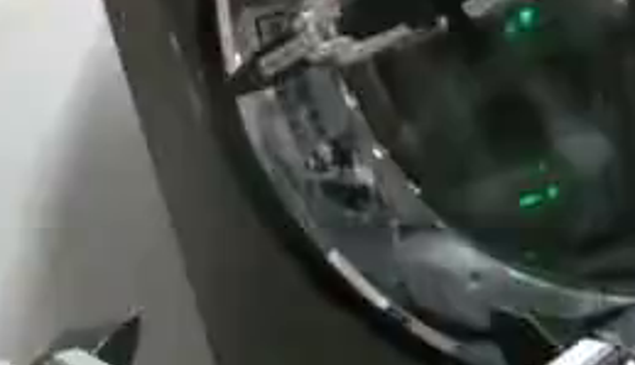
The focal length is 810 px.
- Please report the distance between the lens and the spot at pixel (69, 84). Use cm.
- Roughly 146.2 centimeters.
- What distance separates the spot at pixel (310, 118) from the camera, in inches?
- That's 21.7 inches.
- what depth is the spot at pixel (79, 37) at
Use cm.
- Around 147.7 centimeters.
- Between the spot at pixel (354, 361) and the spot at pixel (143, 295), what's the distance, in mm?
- ~907 millimeters
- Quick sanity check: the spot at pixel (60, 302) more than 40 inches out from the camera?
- yes
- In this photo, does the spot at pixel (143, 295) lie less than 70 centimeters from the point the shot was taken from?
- no
